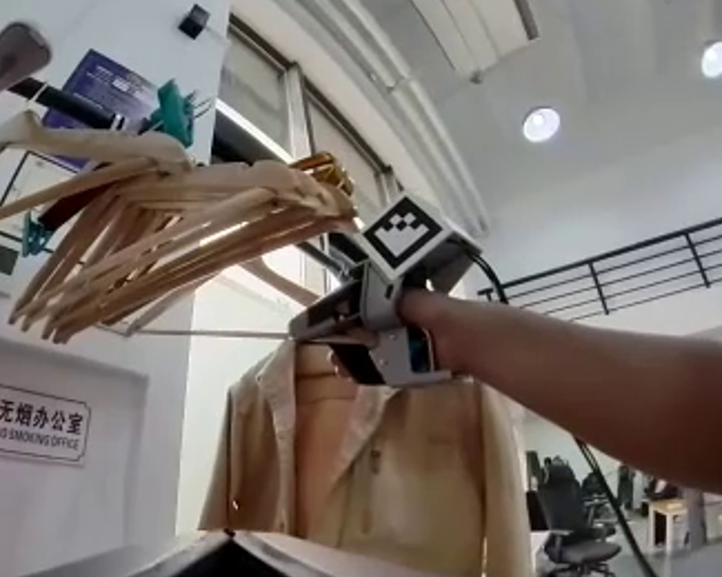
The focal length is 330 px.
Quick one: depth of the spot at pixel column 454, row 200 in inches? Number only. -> 181.1
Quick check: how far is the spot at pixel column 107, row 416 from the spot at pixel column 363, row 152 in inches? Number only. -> 151.7
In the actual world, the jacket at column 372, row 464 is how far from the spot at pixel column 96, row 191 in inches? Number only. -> 19.5
